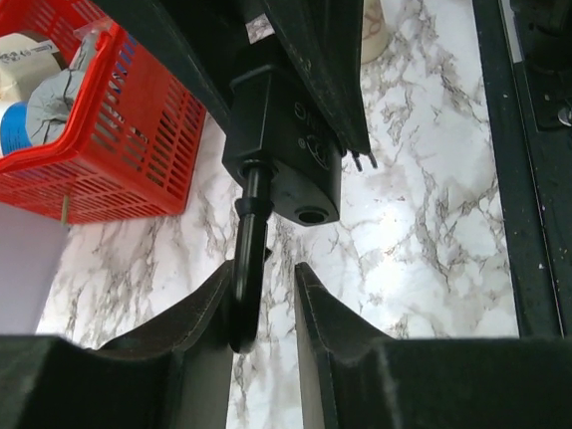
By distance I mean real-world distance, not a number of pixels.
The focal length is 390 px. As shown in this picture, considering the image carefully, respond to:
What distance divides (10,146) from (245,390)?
41.6cm

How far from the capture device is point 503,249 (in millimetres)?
417

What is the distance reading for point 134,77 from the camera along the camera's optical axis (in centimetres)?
50.6

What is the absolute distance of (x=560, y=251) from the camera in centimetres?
39.7

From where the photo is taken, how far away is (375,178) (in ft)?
1.687

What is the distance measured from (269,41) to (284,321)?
1.294ft

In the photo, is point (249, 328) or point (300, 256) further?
point (300, 256)

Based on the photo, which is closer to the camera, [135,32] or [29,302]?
[135,32]

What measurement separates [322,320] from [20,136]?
0.522 meters

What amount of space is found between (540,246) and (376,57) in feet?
1.166

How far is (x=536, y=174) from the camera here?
437mm

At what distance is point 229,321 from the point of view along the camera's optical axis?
12.1 centimetres

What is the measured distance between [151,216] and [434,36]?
1.691ft

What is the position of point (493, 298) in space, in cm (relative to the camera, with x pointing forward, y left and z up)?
(40.1, -21.5, -8.7)

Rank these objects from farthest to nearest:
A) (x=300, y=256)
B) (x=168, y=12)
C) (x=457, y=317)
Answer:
(x=300, y=256) → (x=457, y=317) → (x=168, y=12)

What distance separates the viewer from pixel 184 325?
8.6 cm

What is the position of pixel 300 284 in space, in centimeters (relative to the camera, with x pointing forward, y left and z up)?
(11.9, -0.4, -2.1)

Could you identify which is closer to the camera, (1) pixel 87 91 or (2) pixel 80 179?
(1) pixel 87 91

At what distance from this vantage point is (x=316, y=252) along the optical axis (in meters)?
0.502

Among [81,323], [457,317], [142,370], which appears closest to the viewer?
[142,370]

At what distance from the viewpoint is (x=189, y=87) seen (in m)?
0.143

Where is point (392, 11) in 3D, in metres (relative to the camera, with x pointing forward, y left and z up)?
(0.627, -0.169, 0.324)

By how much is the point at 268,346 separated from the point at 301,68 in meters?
0.405
